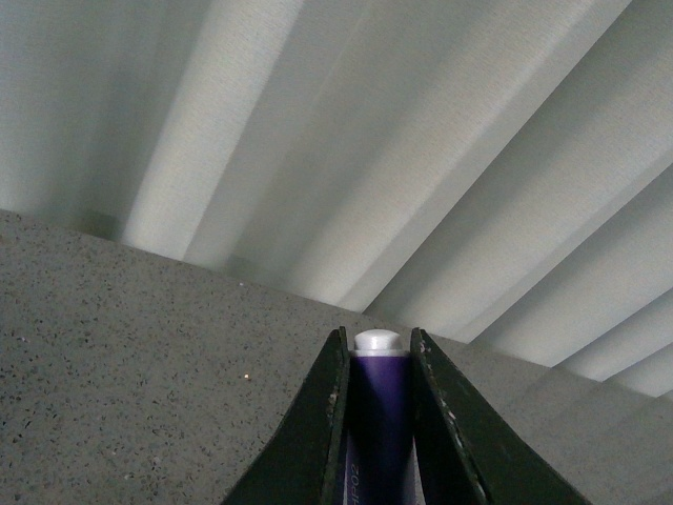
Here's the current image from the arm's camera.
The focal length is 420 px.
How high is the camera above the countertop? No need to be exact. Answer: 0.24 metres
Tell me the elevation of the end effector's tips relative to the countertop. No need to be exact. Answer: 0.18 metres
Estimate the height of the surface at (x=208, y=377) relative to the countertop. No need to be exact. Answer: 0.00 metres
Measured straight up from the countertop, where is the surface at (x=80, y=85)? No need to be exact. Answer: 0.10 metres
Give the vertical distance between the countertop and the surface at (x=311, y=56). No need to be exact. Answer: 0.19 metres
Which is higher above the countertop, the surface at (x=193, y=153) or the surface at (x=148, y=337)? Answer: The surface at (x=193, y=153)
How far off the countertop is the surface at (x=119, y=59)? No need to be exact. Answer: 0.12 metres
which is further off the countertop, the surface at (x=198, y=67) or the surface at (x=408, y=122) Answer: The surface at (x=408, y=122)
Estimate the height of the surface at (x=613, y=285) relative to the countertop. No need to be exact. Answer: 0.15 metres
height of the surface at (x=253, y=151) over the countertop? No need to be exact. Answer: 0.12 metres
